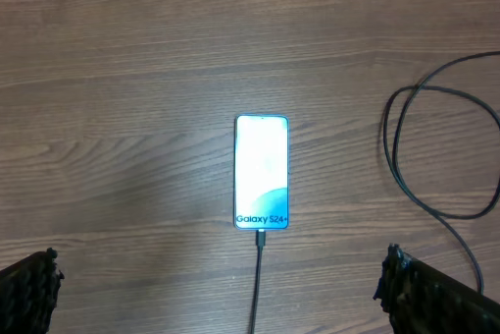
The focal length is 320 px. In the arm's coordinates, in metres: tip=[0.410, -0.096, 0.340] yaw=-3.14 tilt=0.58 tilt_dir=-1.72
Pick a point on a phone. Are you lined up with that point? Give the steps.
Phone: at (262, 131)
Going straight down, the gripper lands at: (182, 212)
Error right in the picture ≈ 0.109 m
Error up in the picture ≈ 0.114 m
Picture right, in the arm's axes = (cos(yaw), sin(yaw)) = (cos(-3.14), sin(-3.14)) = (-1.000, -0.002)
Picture up, in the arm's axes = (-sin(yaw), cos(yaw)) = (0.002, -1.000)
Move = error right · picture right + error up · picture up = 0.109 · (-1.000, -0.002) + 0.114 · (0.002, -1.000) = (-0.109, -0.114) m
Goal = tip + move = (0.410, -0.096) + (-0.109, -0.114) = (0.301, -0.210) m
Length of the move = √((-0.109)² + (-0.114)²) = 0.158 m
Lined up (within 0.02 m)? 0.158 ≥ 0.02, so no
